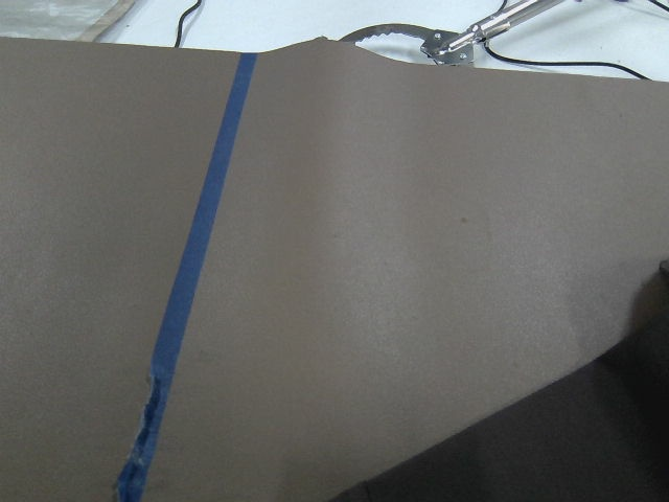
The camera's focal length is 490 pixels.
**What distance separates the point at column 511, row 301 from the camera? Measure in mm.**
208 mm

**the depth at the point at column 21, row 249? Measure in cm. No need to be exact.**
22 cm

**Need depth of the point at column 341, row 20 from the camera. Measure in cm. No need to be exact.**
50 cm

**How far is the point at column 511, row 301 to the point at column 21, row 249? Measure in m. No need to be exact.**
0.22 m

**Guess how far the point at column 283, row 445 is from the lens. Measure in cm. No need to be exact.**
17 cm

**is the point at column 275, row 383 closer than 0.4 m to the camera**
yes

